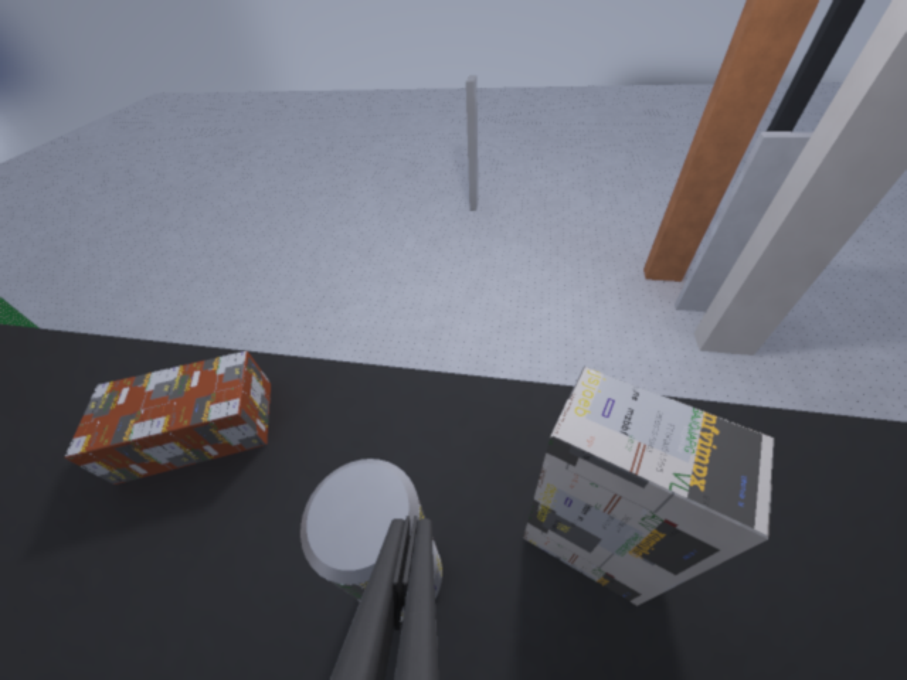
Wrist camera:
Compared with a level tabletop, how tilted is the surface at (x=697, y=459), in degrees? 0°
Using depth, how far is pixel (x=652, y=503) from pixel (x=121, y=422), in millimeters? 377 mm
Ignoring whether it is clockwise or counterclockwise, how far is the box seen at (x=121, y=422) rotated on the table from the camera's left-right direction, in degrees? 15°
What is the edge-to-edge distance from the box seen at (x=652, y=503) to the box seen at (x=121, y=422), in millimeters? 234 mm
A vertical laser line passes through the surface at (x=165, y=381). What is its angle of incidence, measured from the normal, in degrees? 0°
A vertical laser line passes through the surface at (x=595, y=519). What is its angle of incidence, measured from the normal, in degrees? 90°
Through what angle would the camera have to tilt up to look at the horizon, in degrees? 48°
